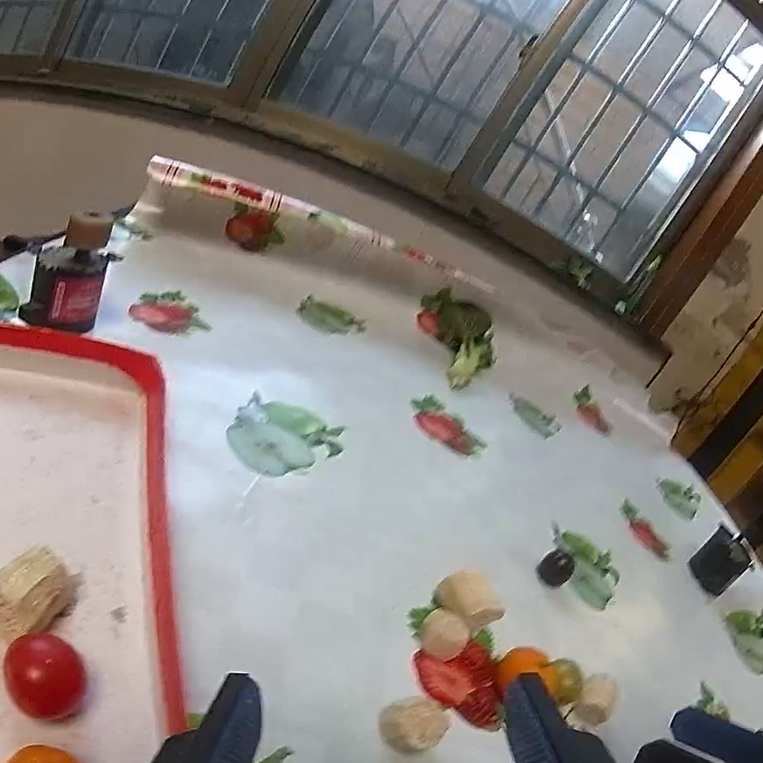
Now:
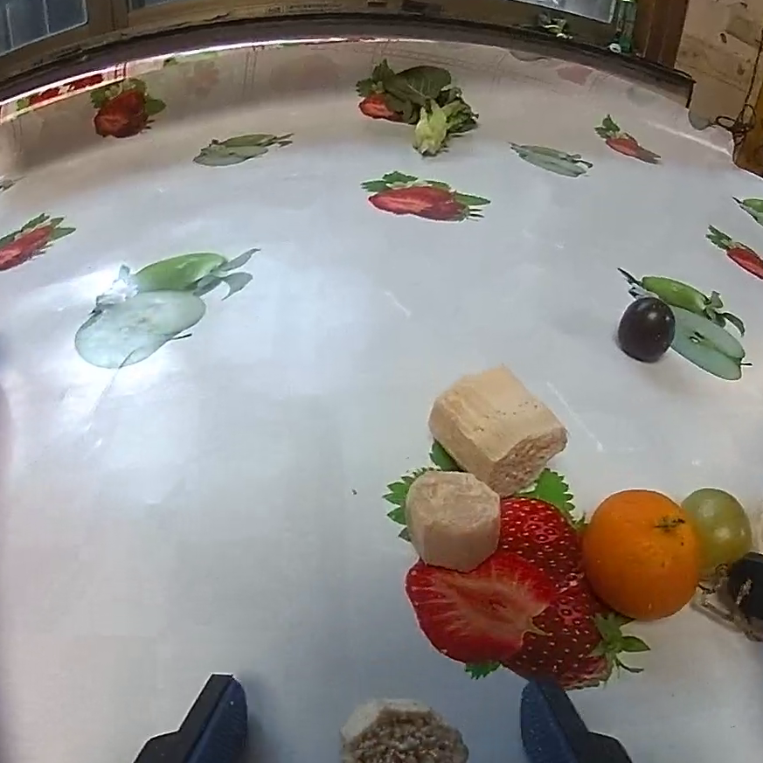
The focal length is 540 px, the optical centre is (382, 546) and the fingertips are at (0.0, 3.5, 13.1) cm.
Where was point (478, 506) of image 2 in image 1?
[460, 632]
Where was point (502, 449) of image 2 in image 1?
[474, 610]
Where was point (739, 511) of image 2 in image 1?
[579, 675]
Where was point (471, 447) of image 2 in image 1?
[459, 604]
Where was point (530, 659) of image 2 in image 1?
[464, 710]
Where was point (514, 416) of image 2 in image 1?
[484, 596]
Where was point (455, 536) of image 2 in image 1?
[448, 642]
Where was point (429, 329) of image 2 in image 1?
[438, 533]
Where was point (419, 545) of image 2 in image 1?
[424, 642]
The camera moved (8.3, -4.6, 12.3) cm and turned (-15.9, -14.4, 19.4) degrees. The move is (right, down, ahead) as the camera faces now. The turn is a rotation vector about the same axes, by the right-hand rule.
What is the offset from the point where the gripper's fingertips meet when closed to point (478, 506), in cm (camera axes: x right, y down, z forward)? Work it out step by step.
Match in image 1: (460, 632)
Lens distortion: small
Corrected for the turn = (460, 632) rotated by (15.9, 14.4, -19.4) degrees = (606, 426)
Disparity in x = 606 - 478 = 128 px
Pixels from centre = 606 - 382 = 224 px
Depth = (focal length * move right - pixels from centre * move ahead) / disparity = (540 * 8.3 - 224 * 12.3) / 128 = (4482 - 2755.2) / 128 = 1726.8 / 128 = 13.5 cm
Right of the camera = (x - centre x) * depth / focal length = (478 - 382) * 13.5 / 540 = 2.4 cm
Down from the camera = (y - centre y) * depth / focal length = (506 - 546) * 13.5 / 540 = -1.0 cm
From the fingertips = (right, down, depth) - fingertips = (2.4, -1.0, 13.5) - (0.0, 3.5, 13.1) = (2.4, -4.5, 0.4) cm
Between the fingers? no
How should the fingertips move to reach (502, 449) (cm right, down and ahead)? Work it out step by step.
Match in image 1: (474, 610)
Lens distortion: small
Corrected for the turn = (474, 610) rotated by (15.9, 14.4, -19.4) degrees = (615, 398)
Disparity in x = 615 - 502 = 113 px
Pixels from centre = 615 - 382 = 233 px
Depth = (focal length * move right - pixels from centre * move ahead) / disparity = (540 * 8.3 - 233 * 12.3) / 113 = (4482 - 2865.9) / 113 = 1616.1 / 113 = 14.3 cm
Right of the camera = (x - centre x) * depth / focal length = (502 - 382) * 14.3 / 540 = 3.2 cm
Down from the camera = (y - centre y) * depth / focal length = (449 - 546) * 14.3 / 540 = -2.6 cm
From the fingertips = (right, down, depth) - fingertips = (3.2, -2.6, 14.3) - (0.0, 3.5, 13.1) = (3.2, -6.1, 1.2) cm
Between the fingers? no
